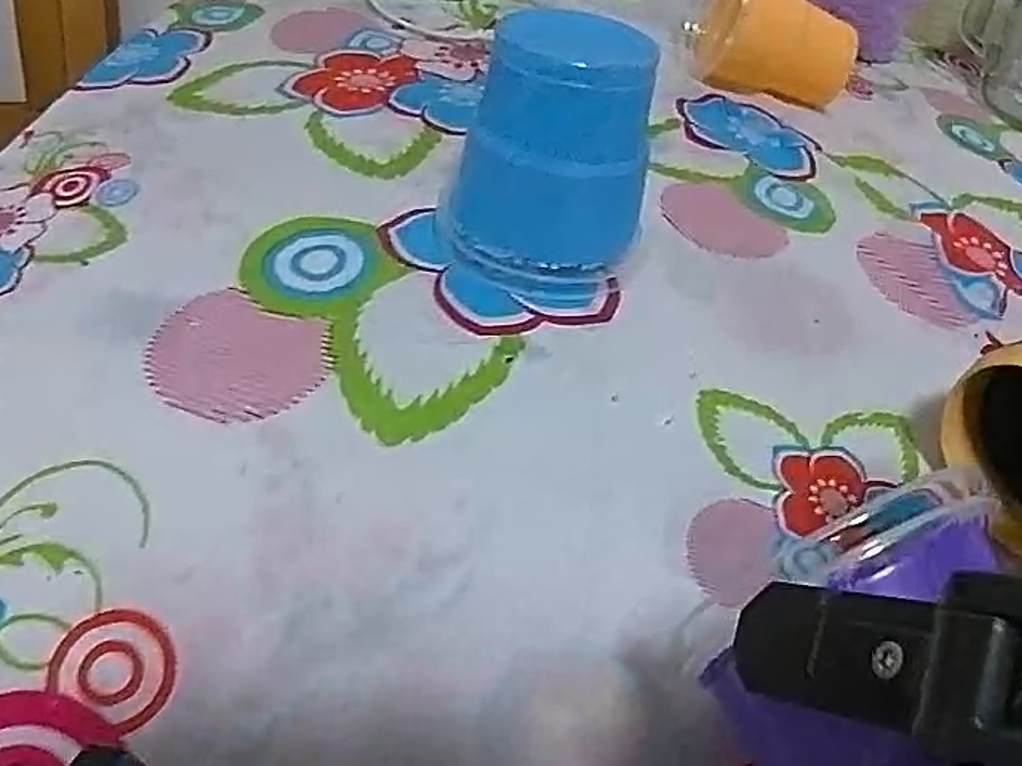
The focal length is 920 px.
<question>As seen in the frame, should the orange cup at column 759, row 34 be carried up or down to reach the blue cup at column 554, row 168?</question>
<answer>down</answer>
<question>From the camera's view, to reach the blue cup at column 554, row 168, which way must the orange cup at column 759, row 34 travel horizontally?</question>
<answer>left</answer>
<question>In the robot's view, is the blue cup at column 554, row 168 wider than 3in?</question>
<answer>No</answer>
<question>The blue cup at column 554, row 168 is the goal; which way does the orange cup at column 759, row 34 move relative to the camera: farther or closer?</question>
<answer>closer</answer>
